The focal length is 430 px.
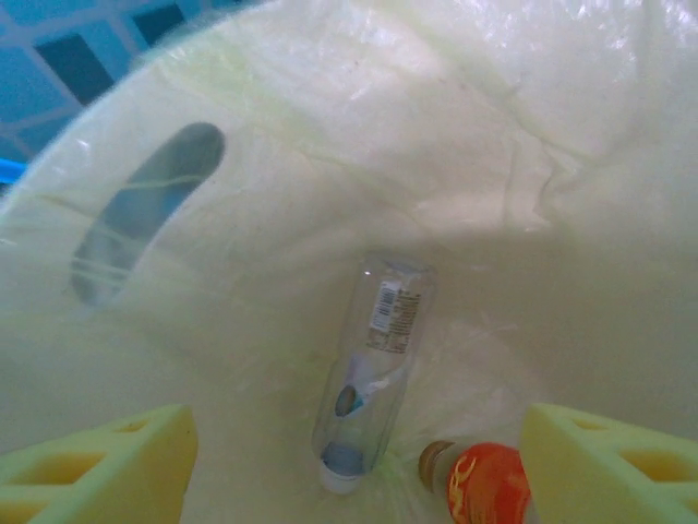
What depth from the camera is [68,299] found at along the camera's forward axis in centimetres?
13.9

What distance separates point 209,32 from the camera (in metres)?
0.153

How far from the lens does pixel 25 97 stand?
0.191 m

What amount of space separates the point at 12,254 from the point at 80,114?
0.110 m

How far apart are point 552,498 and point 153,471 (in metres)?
0.074

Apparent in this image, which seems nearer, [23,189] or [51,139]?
[23,189]

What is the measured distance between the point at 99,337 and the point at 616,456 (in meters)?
0.159

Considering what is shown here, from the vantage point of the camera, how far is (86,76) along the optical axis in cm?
19.0

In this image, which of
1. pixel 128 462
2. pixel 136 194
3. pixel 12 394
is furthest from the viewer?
pixel 136 194

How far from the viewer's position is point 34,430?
134 millimetres

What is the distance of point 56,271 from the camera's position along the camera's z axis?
13.5 centimetres

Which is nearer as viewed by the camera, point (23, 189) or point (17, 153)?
point (23, 189)

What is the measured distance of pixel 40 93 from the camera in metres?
0.191

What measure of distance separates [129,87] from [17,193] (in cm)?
5.0

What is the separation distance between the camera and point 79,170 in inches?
5.48

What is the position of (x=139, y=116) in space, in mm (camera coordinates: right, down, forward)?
(-75, -53, 151)

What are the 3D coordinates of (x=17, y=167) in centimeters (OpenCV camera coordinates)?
(-17.1, -5.1, 21.7)
